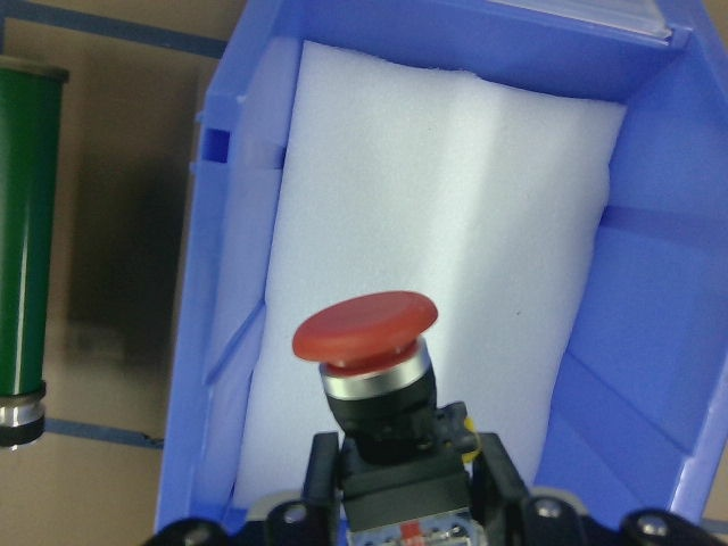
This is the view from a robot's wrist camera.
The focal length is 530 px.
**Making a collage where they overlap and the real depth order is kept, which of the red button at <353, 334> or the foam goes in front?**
The red button.

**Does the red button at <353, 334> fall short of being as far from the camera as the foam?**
Yes.

